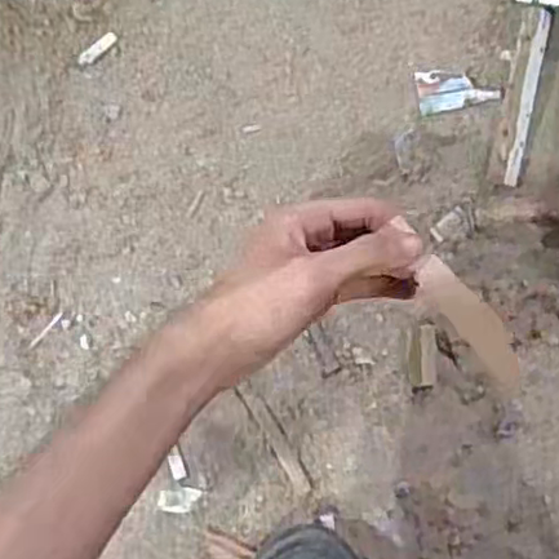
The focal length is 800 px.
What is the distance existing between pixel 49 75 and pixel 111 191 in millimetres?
99

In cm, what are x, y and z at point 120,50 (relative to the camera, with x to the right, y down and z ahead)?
(-11.6, -16.9, 58.7)

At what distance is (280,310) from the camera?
0.39 metres

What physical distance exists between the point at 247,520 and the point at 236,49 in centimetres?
32.9

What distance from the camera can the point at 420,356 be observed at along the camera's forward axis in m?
0.55

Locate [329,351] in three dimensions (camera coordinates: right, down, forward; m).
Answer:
(0.035, 0.049, 0.554)

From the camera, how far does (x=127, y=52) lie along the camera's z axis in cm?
58.7

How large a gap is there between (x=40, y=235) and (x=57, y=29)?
0.504 ft

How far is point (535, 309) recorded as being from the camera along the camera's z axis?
53.4 cm

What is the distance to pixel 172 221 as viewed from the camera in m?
0.58

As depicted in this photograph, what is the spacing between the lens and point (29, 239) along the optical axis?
58.6 cm

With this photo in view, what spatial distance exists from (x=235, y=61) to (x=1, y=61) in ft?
0.57

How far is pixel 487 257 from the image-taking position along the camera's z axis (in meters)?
0.54

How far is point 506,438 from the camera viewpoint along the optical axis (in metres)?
0.53

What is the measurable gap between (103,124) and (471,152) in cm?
26.6

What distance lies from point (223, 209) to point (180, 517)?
21.2 centimetres

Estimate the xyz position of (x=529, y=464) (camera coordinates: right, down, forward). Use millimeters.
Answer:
(165, 121, 529)

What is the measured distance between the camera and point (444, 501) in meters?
0.54
